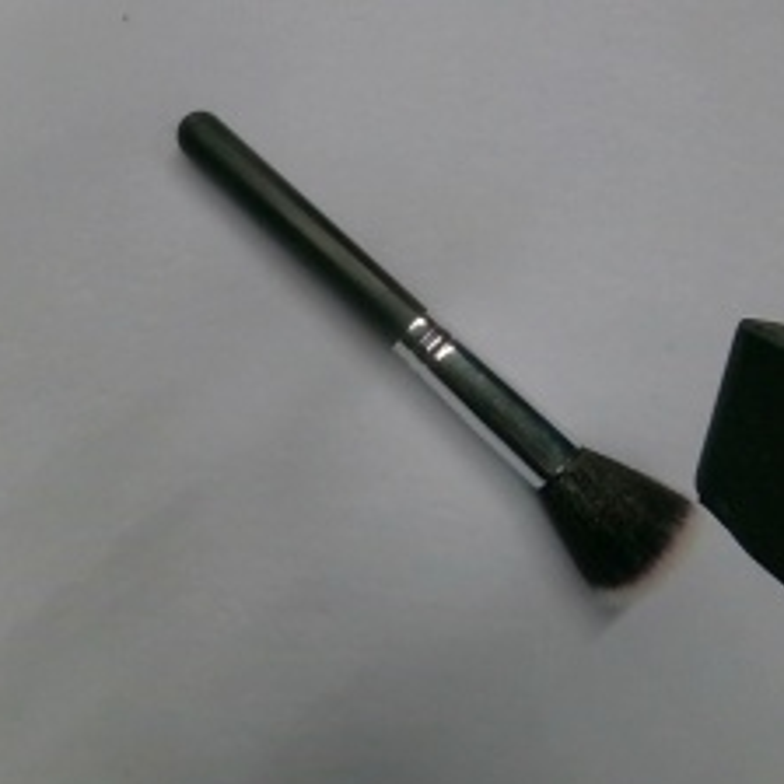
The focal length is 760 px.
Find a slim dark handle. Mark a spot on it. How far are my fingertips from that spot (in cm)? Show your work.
Where the fingertips would meet: at (317, 380), depth ≈ 10.8 cm
Slim dark handle: at (218, 152), depth ≈ 17.9 cm
Forward = object depth - fingertip depth = 17.9 - 10.8 = 7.1 cm
Right of the fingertips ≈ -2.0 cm
Down from the fingertips ≈ -5.7 cm
Straight-line distance = √(forward² + right² + down²) = √(7.1² + (-2.0)² + (-5.7)²) = 9.3 cm
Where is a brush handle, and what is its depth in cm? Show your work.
Location: (509, 421)
Edges: (183, 125), (560, 471)
Size in pixels = √((560 - 183)² + (471 - 125)²) = 512 px
Actual size ≈ 11.8 cm
Distance from the camera = focal length · actual size / size in pixels = 760 · 11.8 / 512 = 17.5 cm
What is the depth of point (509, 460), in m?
0.172
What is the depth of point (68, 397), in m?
0.176
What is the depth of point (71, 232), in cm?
18.2
